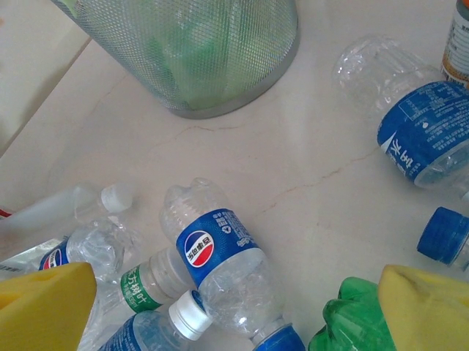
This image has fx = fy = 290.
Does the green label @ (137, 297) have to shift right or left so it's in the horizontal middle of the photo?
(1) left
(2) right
2
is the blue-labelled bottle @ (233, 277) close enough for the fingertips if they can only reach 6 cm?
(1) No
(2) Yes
1
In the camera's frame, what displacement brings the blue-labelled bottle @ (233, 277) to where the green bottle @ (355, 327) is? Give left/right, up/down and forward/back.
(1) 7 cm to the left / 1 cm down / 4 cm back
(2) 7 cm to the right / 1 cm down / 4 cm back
2
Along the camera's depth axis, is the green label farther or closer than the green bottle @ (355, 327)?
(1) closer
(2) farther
2
